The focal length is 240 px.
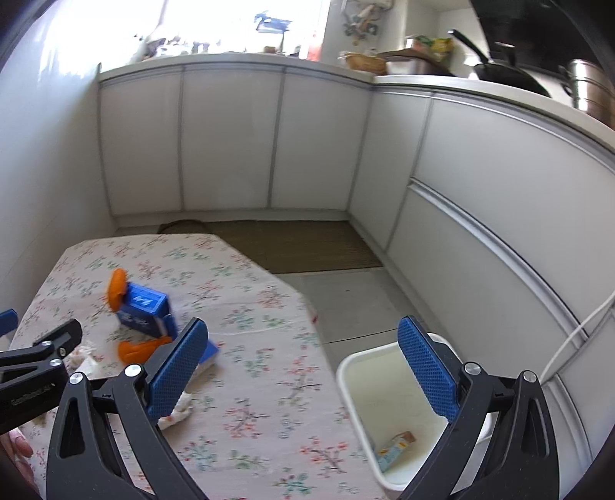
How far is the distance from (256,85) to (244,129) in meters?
0.192

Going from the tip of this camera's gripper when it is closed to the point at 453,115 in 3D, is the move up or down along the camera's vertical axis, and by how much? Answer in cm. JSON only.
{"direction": "up", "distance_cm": 43.3}

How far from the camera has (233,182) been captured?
956 millimetres

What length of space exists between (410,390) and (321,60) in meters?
1.674

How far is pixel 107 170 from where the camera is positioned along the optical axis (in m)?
0.734

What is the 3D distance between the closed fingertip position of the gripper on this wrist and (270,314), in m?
0.252

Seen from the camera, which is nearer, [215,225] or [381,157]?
[381,157]

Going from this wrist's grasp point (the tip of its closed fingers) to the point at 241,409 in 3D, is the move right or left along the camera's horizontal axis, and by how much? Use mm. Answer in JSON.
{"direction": "left", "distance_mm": 74}

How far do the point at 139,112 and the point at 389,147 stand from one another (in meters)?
1.009

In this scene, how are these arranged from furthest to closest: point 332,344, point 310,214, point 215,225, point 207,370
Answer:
1. point 310,214
2. point 215,225
3. point 332,344
4. point 207,370

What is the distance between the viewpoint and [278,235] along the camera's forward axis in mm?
1052

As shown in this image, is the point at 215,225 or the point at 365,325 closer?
the point at 365,325

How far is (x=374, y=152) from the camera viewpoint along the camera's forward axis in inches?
35.86

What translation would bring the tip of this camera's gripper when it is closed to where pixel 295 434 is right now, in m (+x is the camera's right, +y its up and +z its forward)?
(-0.010, -0.172, 0.089)

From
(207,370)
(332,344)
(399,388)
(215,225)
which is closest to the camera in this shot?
(207,370)

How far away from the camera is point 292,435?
217mm

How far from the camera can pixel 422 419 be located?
361 mm

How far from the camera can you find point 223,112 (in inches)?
30.18

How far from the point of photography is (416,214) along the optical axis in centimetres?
70.7

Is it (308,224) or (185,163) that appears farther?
(308,224)

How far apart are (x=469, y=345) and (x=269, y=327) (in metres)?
0.541

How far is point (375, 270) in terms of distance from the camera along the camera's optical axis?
37.17 inches

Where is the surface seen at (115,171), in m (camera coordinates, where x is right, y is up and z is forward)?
(-0.820, 0.364, 0.751)

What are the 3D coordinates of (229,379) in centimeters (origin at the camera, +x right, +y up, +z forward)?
(-9.4, -16.1, 26.7)

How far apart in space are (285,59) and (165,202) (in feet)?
2.601

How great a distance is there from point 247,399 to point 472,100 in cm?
80.5

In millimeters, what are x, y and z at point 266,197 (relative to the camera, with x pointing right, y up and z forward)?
(-164, 258, 1042)
